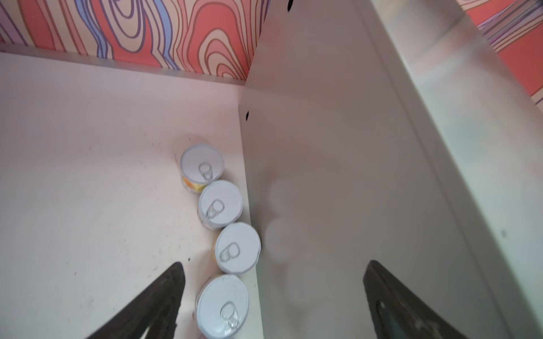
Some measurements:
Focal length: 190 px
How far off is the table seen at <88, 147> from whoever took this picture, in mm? 339
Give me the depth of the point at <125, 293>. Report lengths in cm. 28.6
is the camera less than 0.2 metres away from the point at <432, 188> yes
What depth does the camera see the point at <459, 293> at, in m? 0.088
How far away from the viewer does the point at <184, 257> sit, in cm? 32.9
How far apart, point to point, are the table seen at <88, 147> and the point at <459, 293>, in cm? 49.5
